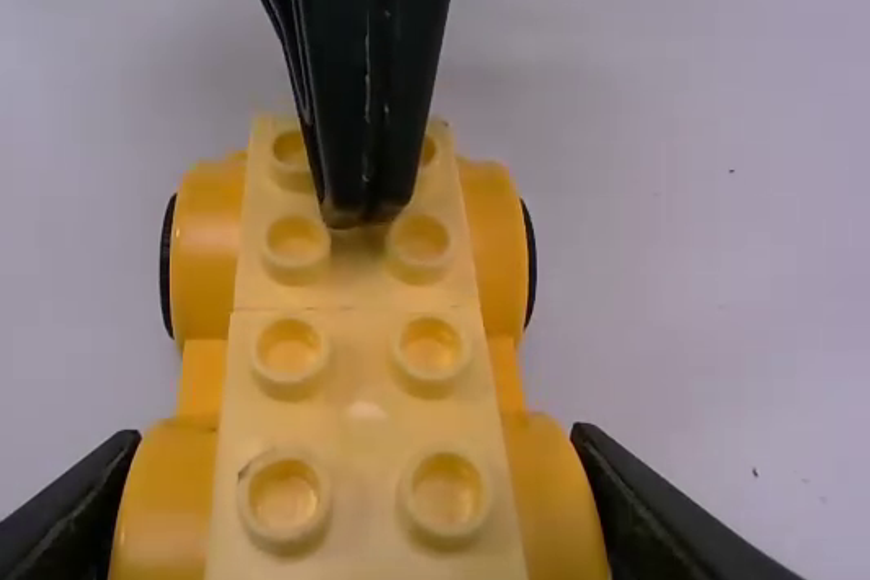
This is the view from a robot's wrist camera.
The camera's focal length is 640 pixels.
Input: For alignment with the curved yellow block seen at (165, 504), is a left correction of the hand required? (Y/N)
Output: Y.
